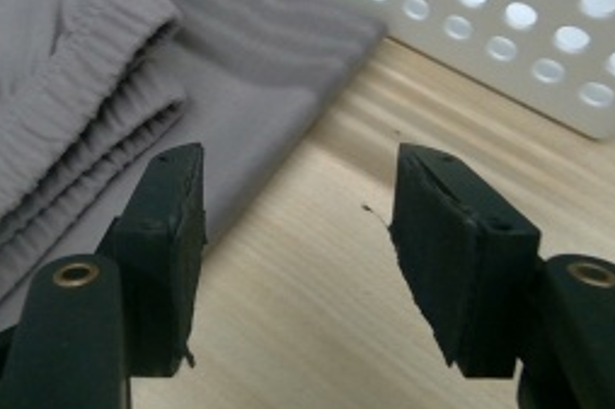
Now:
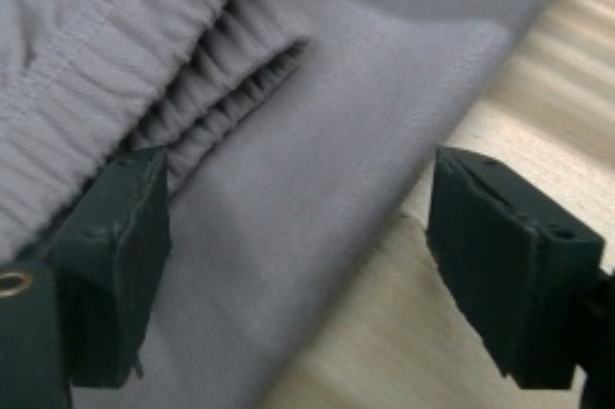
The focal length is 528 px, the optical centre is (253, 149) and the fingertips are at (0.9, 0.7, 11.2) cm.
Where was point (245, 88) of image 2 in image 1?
[140, 134]
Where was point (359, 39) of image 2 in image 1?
[223, 99]
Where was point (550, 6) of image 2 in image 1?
[360, 73]
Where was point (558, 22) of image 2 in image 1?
[365, 85]
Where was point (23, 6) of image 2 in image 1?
out of view
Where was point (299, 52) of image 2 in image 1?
[176, 109]
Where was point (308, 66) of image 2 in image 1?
[187, 118]
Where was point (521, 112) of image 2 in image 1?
[334, 149]
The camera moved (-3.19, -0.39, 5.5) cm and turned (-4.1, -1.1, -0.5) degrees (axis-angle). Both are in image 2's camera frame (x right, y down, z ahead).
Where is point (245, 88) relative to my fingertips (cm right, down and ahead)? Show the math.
In image 1: (140, 134)
Lens distortion: small
Without the rotation = (140, 134) rotated by (4.1, 1.1, 0.5) degrees = (150, 95)
Parallax in x = 150 − 245 = -95 px
Pixels from centre = 150 − 253 = -103 px
Depth = (focal length × move right − pixels from centre × move ahead) / parallax = (528 × (-3.19) − (-103) × 5.5) / (-95) = (-1684.32 − (-566.5)) / (-95) = -1117.82 / (-95) = 11.8 cm
Right of the camera = (x − centre x) × depth / focal length = (245 − 253) × 11.8 / 528 = -0.2 cm
Down from the camera = (y − centre y) × depth / focal length = (88 − 149) × 11.8 / 528 = -1.4 cm
Offset = (right, down, depth) − fingertips = (-0.2, -1.4, 11.8) − (0.9, 0.7, 11.2) = (-1.1, -2.1, 0.6) cm
Between the fingers? maybe
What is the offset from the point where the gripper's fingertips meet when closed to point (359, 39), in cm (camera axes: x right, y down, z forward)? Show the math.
In image 1: (223, 99)
Lens distortion: small
Without the rotation = (223, 99) rotated by (4.1, 1.1, 0.5) degrees = (234, 60)
Parallax in x = 234 − 359 = -125 px
Pixels from centre = 234 − 253 = -19 px
Depth = (focal length × move right − pixels from centre × move ahead) / parallax = (528 × (-3.19) − (-19) × 5.5) / (-125) = (-1684.32 − (-104.5)) / (-125) = -1579.82 / (-125) = 12.6 cm
Right of the camera = (x − centre x) × depth / focal length = (359 − 253) × 12.6 / 528 = 2.5 cm
Down from the camera = (y − centre y) × depth / focal length = (39 − 149) × 12.6 / 528 = -2.6 cm
Offset = (right, down, depth) − fingertips = (2.5, -2.6, 12.6) − (0.9, 0.7, 11.2) = (1.6, -3.3, 1.4) cm
Between the fingers? no
